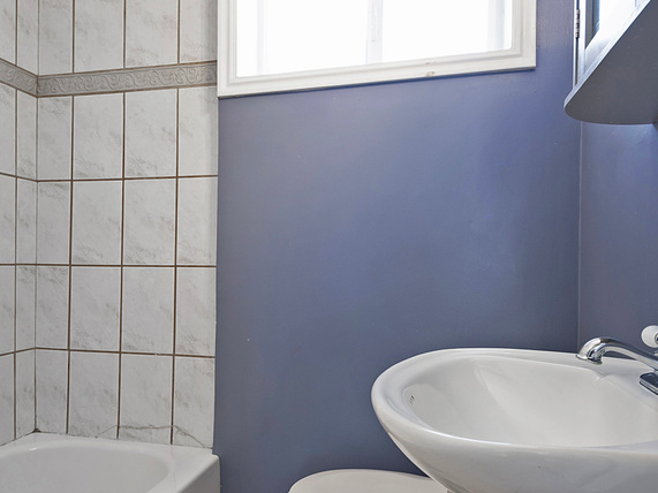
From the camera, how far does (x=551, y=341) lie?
155cm

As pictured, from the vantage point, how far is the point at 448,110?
161 centimetres

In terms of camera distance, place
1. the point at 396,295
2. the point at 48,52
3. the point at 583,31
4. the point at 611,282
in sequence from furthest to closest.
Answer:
the point at 48,52
the point at 396,295
the point at 611,282
the point at 583,31

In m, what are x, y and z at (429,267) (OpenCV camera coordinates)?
(0.27, 0.06, 1.61)

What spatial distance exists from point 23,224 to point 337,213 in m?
1.06

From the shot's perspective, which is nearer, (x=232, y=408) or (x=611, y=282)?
(x=611, y=282)

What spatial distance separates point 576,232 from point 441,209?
1.15ft

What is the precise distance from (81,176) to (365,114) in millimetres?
966

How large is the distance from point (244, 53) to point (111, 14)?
19.6 inches

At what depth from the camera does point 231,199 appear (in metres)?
1.73

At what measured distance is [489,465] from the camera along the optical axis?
0.56m

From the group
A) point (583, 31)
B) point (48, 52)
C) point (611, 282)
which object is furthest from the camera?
point (48, 52)

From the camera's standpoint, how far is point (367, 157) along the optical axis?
64.9 inches

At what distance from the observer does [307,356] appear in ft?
5.47

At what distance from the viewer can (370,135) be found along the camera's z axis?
165 centimetres

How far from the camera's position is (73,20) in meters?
1.89

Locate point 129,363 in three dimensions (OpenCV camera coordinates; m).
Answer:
(-0.65, 0.38, 1.80)

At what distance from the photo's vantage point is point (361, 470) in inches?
57.8

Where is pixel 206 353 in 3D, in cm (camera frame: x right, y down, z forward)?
(-39, 34, 175)

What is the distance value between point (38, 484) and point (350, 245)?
4.01 feet

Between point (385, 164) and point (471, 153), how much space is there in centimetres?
23

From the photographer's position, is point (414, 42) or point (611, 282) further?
point (414, 42)
